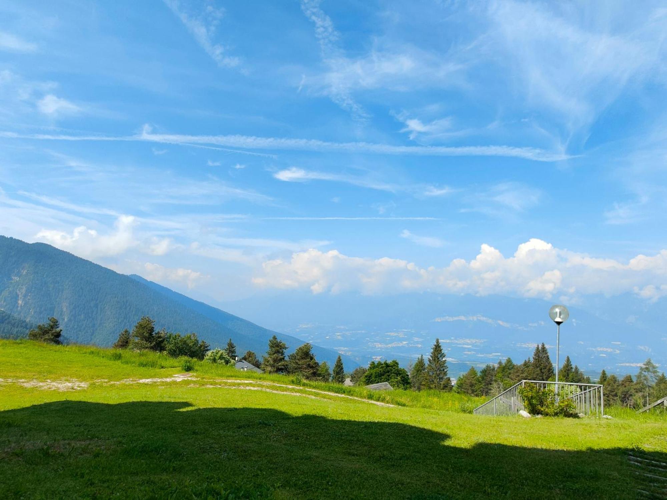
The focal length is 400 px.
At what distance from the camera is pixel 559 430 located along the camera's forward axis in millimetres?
11953

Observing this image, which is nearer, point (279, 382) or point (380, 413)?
point (380, 413)

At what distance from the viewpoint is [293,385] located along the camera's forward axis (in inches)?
973

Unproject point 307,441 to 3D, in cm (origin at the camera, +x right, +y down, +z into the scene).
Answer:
(-66, 487, 1012)

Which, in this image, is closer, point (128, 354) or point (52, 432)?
point (52, 432)

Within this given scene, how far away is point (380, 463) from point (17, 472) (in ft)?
21.3

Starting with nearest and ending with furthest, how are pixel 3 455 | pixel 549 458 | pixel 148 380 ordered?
pixel 3 455 < pixel 549 458 < pixel 148 380

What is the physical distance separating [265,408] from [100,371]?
1399cm

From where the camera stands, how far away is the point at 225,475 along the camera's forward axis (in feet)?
22.9

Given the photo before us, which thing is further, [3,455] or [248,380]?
[248,380]

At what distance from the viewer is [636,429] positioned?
11.9 metres

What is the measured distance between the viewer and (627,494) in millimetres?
6941

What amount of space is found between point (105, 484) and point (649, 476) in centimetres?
1000

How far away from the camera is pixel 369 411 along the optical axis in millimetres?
15398

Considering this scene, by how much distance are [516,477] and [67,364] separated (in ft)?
84.8

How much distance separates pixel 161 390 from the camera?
61.1 ft

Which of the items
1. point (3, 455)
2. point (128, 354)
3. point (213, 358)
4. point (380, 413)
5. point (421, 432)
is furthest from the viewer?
point (213, 358)

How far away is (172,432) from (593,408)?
15323 millimetres

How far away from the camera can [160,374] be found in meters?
24.2

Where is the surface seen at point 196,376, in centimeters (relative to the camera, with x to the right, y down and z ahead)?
(-839, 774, 2433)

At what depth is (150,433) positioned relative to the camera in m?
9.85

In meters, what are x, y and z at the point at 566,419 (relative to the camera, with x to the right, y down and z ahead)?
(8.47, 6.17, 14.45)

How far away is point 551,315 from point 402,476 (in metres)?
13.4
